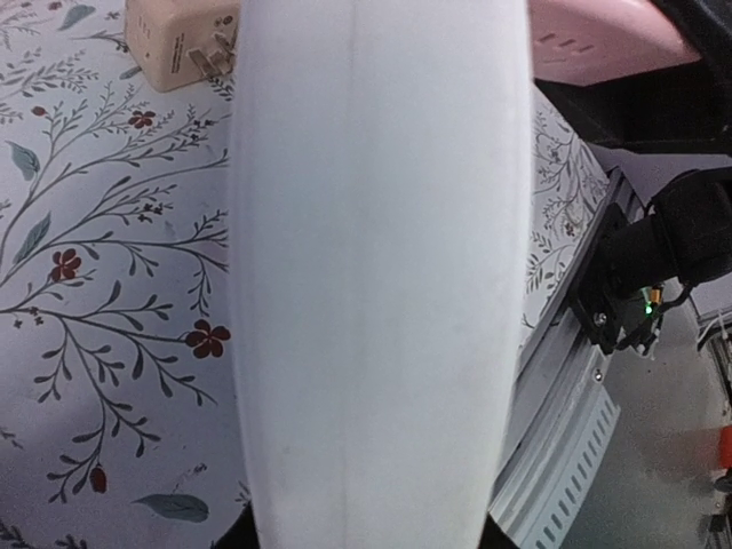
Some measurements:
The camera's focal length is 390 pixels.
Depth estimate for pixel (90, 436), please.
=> 12.0 cm
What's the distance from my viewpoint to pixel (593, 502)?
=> 22.4 cm
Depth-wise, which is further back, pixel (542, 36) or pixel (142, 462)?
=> Pixel (142, 462)
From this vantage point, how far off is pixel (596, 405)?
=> 25.6 cm
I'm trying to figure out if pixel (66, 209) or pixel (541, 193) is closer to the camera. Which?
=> Pixel (66, 209)
